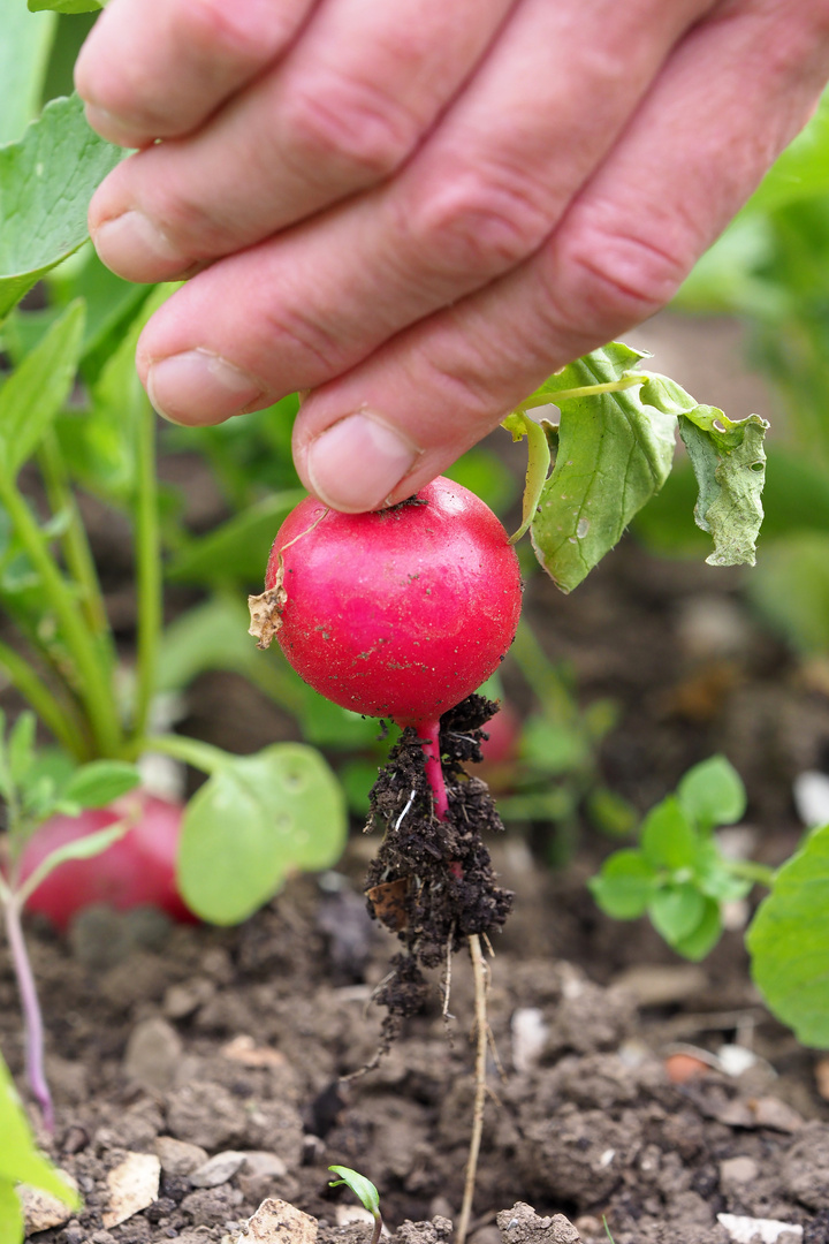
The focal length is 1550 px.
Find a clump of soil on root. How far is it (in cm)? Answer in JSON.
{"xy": [433, 857], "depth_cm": 19.3}
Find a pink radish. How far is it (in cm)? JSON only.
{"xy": [395, 606], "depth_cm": 18.1}
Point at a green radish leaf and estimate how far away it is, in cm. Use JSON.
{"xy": [598, 464], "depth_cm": 18.9}
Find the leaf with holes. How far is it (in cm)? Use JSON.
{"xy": [259, 829], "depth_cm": 26.5}
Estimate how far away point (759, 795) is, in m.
0.328
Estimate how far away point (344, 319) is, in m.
0.164
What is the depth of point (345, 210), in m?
0.162
